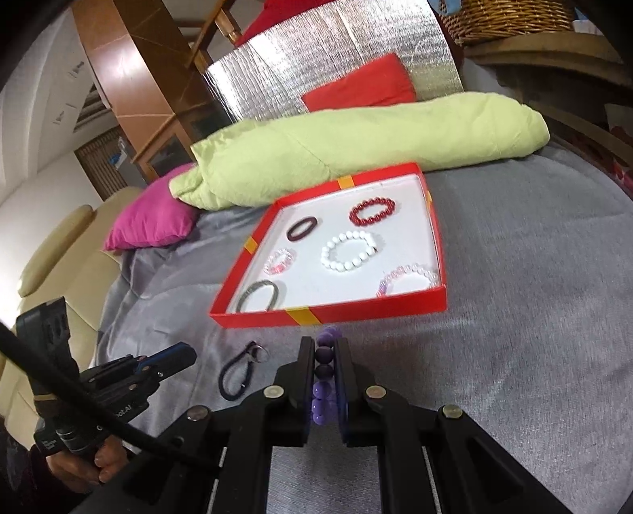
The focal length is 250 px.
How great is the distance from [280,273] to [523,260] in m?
0.286

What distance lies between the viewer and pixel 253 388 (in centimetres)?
20.7

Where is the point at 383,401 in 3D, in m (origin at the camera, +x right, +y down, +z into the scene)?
(0.021, 0.045, 0.067)

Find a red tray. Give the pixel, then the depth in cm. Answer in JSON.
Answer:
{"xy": [357, 312], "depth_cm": 20.6}

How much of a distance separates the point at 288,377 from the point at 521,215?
302 millimetres

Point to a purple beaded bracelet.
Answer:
(323, 375)

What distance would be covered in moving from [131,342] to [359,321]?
0.498 meters

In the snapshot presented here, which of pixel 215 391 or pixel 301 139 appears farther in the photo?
pixel 301 139

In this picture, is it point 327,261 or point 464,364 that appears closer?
point 464,364

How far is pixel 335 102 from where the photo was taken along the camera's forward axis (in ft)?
2.641

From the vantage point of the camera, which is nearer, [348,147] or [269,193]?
[348,147]

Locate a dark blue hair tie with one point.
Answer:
[236, 377]

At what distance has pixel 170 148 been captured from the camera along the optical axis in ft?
3.048

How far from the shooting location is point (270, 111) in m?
0.949

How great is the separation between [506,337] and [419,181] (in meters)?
0.278

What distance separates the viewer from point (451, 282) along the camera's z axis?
20.3 cm

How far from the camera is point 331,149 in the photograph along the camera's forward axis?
40.3 centimetres

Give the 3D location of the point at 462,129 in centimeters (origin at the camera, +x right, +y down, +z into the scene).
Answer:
(22.2, -20.3, 30.0)

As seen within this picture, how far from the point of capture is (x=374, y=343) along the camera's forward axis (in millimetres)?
192

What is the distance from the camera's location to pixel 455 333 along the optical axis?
165mm
